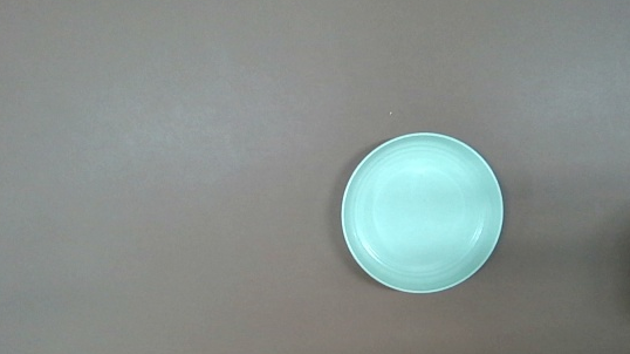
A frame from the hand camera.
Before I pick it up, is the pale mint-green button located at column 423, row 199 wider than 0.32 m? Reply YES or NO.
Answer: NO
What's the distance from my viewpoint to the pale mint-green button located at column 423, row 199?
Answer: about 53.5 cm
